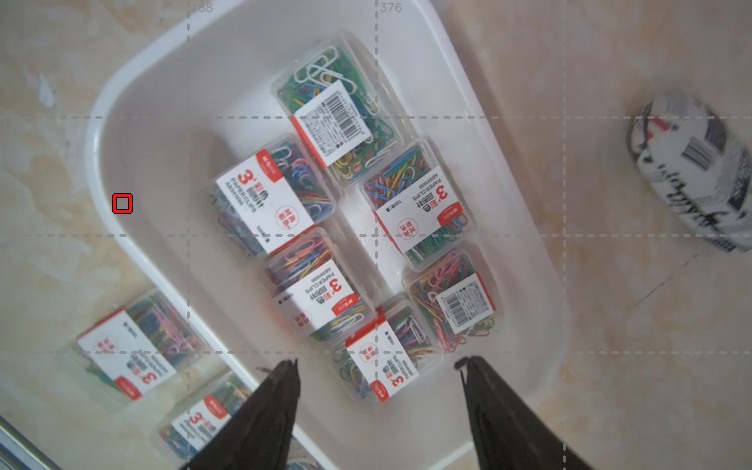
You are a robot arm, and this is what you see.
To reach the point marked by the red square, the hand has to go left.
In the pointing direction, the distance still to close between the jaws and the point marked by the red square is 1.8 inches.
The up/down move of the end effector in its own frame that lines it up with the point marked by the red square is 1.8 inches up.
